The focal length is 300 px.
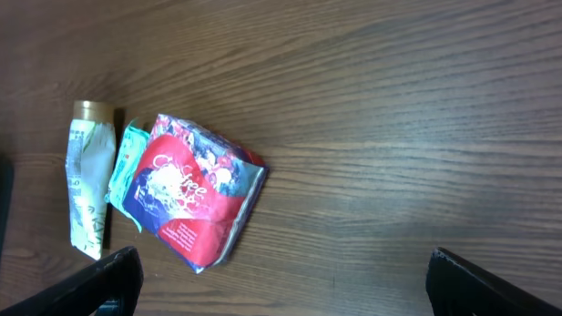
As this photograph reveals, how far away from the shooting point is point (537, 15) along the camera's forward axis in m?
0.238

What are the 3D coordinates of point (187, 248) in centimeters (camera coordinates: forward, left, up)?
(28.7, 9.1, -8.8)

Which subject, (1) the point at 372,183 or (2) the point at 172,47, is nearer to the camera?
(1) the point at 372,183

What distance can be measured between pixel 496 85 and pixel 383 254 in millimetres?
175

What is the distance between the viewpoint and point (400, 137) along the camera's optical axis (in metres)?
0.272

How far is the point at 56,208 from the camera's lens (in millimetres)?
472

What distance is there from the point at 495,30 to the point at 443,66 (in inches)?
1.92

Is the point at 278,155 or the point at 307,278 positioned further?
the point at 278,155

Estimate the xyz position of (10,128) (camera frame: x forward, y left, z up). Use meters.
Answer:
(0.555, 0.511, 0.055)

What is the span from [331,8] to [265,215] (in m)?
0.233

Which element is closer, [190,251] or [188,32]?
[190,251]

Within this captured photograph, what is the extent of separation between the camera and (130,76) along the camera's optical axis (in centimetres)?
43.3

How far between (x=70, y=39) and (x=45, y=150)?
7.75 inches

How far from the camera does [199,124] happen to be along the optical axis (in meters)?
0.370

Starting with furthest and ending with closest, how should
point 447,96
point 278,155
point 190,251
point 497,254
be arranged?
point 278,155, point 190,251, point 447,96, point 497,254

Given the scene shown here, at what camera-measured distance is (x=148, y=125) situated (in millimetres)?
406

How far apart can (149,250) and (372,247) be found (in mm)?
278

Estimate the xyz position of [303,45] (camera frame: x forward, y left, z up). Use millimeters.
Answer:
(322, -25, 123)

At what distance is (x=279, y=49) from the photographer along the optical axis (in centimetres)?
33.4

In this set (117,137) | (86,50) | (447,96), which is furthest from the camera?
(86,50)

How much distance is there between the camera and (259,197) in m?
0.325

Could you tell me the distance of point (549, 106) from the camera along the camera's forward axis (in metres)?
0.229

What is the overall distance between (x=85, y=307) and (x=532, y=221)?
0.288 metres
